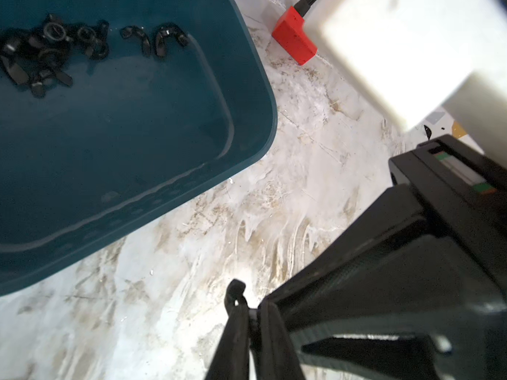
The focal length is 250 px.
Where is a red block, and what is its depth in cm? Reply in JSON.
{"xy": [287, 33], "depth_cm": 30.7}
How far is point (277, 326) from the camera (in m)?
0.079
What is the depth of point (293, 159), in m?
0.309
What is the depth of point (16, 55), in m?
0.168
